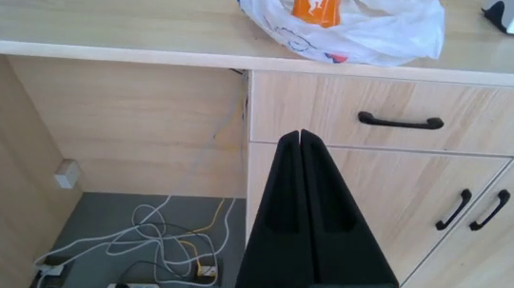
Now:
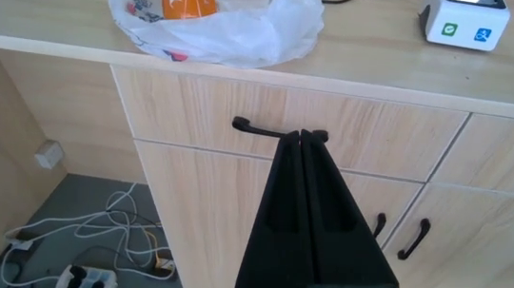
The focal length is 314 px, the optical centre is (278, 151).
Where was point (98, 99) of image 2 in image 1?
[126, 111]
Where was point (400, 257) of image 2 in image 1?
[472, 228]
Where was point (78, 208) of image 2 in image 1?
[104, 226]
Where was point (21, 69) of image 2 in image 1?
[43, 87]
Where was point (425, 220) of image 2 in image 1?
[504, 192]
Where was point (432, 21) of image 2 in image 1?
[512, 15]
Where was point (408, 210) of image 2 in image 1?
[491, 184]
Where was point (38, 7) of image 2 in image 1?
[152, 20]
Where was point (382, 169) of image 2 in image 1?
[478, 148]
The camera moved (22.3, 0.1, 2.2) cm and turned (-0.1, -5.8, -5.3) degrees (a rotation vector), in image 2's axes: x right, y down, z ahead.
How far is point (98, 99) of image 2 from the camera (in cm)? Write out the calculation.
Match in image 1: (126, 111)
Lens distortion: small
Corrected for the turn = (126, 111) rotated by (0.1, 5.8, 5.3) degrees = (168, 100)
Shift in x = 168 - 98 = 70 px
Pixels from centre = 168 - 278 = -110 px
Depth = (focal length * move right - pixels from centre * move ahead) / shift = (314 * 22.3 - (-110) * 2.2) / 70 = (7002.2 - (-242)) / 70 = 7244.2 / 70 = 103.5 cm
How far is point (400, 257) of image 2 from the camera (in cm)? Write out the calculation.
Match in image 1: (472, 228)
Lens distortion: small
Corrected for the turn = (472, 228) rotated by (0.1, 5.8, 5.3) degrees = (510, 253)
Shift in x = 510 - 400 = 110 px
Pixels from centre = 510 - 278 = 232 px
Depth = (focal length * move right - pixels from centre * move ahead) / shift = (314 * 22.3 - 232 * 2.2) / 110 = (7002.2 - 510.4) / 110 = 6491.8 / 110 = 59.0 cm
